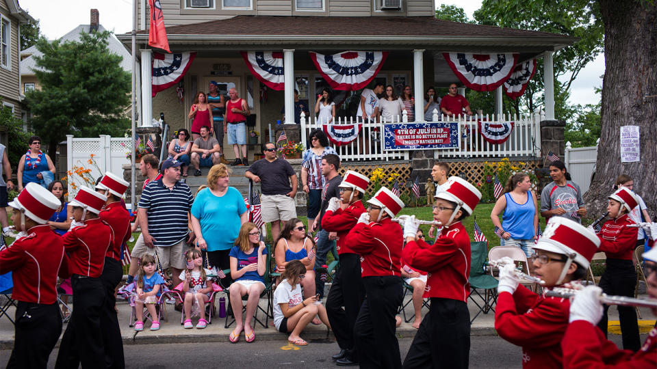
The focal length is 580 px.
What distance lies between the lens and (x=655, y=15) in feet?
39.2

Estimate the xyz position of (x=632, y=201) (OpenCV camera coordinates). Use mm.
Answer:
(3303, 182, 6344)

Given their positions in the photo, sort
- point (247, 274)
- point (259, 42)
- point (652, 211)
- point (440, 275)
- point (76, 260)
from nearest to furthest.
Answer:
point (440, 275) < point (76, 260) < point (247, 274) < point (652, 211) < point (259, 42)

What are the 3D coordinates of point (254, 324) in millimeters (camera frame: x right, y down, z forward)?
(-960, 1809, 7555)

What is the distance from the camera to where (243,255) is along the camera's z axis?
777 cm

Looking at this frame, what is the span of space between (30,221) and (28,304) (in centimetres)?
66

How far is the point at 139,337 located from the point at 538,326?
550 cm

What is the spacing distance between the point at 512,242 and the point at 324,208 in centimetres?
272

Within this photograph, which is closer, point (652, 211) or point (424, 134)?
point (652, 211)

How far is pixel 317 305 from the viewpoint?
24.0ft

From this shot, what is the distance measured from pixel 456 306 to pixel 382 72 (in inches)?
598

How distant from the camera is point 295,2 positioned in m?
18.8

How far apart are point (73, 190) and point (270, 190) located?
962 cm

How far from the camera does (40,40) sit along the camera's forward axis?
30.2 m

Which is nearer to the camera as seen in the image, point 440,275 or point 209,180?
point 440,275

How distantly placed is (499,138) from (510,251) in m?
8.48

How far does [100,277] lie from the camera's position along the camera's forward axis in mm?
5656

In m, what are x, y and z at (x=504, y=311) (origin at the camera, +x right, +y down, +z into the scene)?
(0.96, 0.70, 3.20)

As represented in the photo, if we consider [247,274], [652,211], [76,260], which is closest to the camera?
[76,260]

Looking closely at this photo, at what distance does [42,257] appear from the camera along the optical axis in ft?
15.2

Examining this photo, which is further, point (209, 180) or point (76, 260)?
point (209, 180)

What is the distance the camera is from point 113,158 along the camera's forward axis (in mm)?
17719

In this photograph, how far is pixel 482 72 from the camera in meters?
16.6
